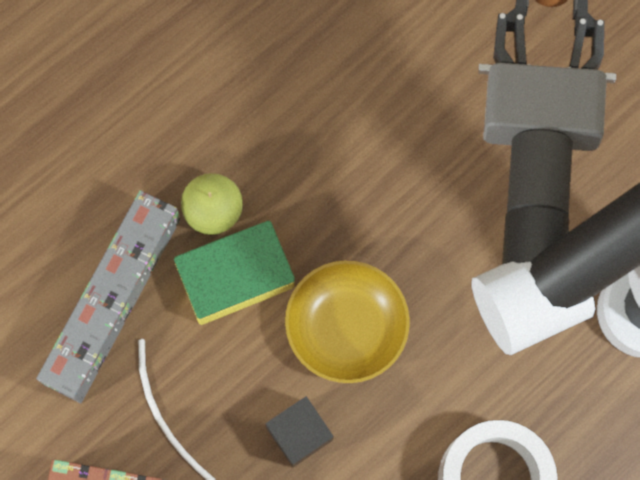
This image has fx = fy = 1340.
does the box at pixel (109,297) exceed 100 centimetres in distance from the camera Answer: yes
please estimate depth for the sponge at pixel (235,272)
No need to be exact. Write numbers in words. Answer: one hundred thirty-one centimetres
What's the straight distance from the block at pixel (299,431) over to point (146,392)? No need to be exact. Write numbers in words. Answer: sixteen centimetres
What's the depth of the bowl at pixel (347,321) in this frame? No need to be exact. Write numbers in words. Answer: one hundred thirty-three centimetres
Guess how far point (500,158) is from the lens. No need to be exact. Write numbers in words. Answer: one hundred thirty-eight centimetres
